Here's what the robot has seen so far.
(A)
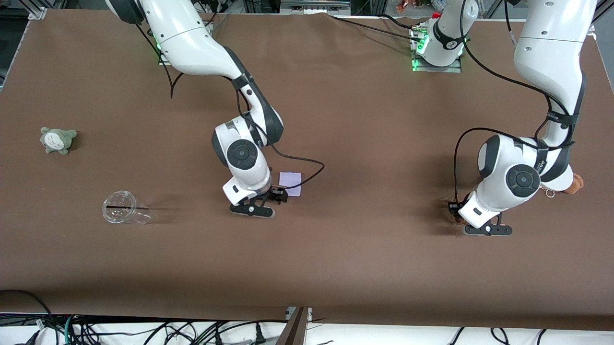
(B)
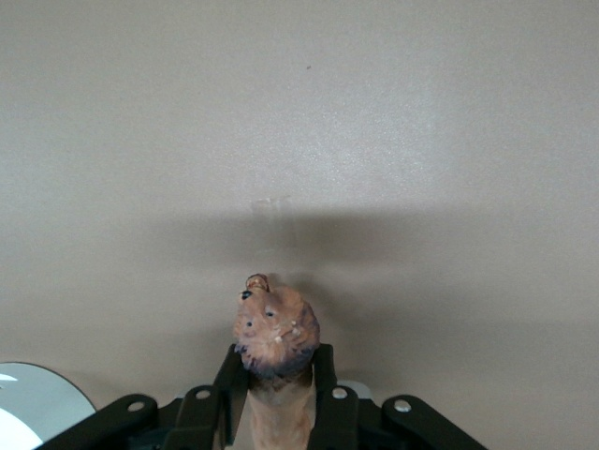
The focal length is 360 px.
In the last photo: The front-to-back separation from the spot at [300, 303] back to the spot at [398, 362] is 5.5cm.
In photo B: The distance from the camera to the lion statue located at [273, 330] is 14.2cm.
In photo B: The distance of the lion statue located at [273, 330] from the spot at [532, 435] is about 17.6cm.
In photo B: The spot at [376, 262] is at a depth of 20.2cm.
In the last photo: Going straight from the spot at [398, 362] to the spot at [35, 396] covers 21.1cm.
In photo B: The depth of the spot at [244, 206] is 20.4cm.
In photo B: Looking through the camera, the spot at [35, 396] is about 20.8cm away.
